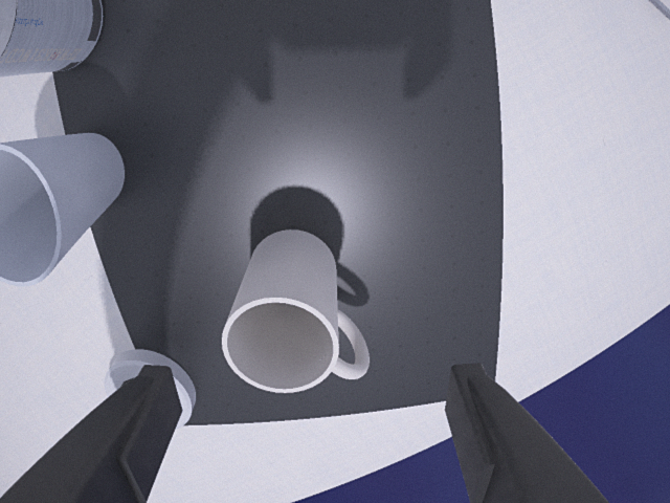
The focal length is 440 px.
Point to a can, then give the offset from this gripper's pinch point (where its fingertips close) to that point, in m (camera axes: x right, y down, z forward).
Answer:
[14, 36], offset (-0.163, -0.155, 0.048)

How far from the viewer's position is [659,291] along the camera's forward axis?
1.158ft

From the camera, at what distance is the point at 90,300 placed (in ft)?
1.140

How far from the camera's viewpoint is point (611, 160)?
0.302 meters

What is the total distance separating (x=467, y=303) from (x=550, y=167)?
130 mm

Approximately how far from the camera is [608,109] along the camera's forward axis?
0.938 ft

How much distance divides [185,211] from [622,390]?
69.8cm

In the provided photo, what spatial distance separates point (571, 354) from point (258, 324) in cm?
30.0

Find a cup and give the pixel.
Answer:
(22,206)

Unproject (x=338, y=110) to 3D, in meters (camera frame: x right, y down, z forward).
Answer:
(0.002, -0.097, 0.290)

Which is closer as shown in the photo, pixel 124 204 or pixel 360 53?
pixel 360 53

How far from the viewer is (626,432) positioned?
526mm

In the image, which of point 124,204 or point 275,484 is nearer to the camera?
point 124,204

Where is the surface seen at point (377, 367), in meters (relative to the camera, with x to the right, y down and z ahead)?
(0.037, 0.102, 0.375)

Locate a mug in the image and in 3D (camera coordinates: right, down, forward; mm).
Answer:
(285, 330), at (-36, 58, 314)

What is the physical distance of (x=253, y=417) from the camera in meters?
0.399

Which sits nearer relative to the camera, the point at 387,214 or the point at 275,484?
the point at 387,214

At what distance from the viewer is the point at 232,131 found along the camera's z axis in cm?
29.4

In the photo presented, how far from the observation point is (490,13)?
261mm

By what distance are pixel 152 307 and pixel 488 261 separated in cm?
28.3
